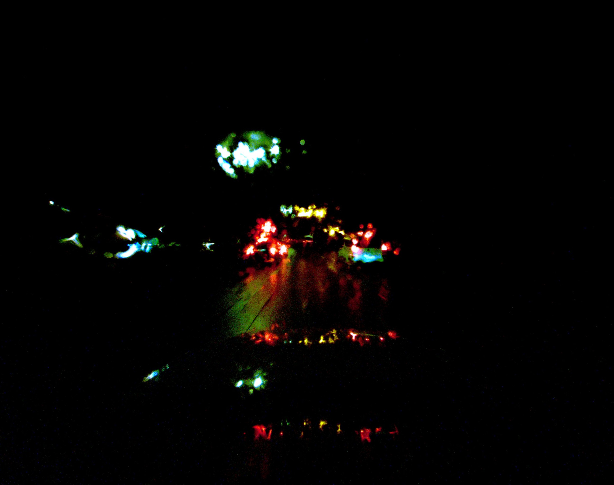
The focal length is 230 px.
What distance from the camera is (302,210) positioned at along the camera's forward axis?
39.2 meters

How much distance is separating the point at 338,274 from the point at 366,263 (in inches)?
58.3

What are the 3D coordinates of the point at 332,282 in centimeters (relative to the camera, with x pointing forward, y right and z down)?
(826, 77, 147)

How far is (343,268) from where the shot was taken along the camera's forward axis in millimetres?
11061

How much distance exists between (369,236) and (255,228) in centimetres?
2102

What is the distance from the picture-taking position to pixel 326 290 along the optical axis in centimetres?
717

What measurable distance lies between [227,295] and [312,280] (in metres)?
3.32

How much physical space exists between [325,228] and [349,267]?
200 feet

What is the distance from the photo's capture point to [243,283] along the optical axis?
27.6ft

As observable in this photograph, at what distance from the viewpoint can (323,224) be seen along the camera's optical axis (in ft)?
231

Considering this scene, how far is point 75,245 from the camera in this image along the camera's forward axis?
5066 centimetres

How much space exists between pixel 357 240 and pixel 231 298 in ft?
21.9

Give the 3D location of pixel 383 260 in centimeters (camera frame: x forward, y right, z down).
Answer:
(1103, 347, 91)

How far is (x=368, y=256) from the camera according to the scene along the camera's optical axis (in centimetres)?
1101

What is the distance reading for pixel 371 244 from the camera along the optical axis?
1108cm

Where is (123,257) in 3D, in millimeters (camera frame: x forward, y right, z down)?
(19971, -16367, 1376)

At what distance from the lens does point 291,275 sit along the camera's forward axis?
1032 cm
